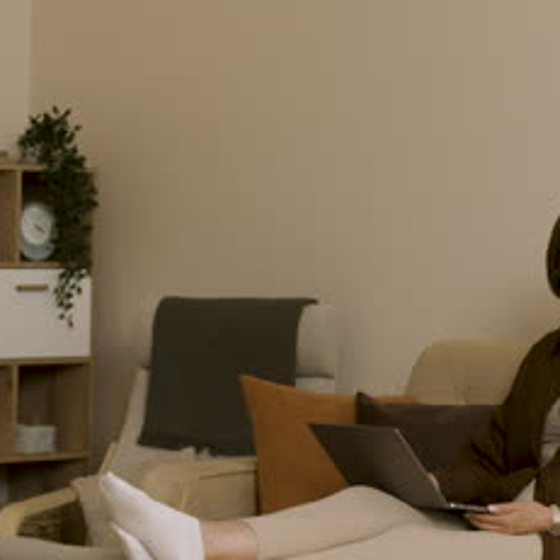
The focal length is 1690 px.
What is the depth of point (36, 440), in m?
5.672
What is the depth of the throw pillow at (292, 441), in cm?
379.1
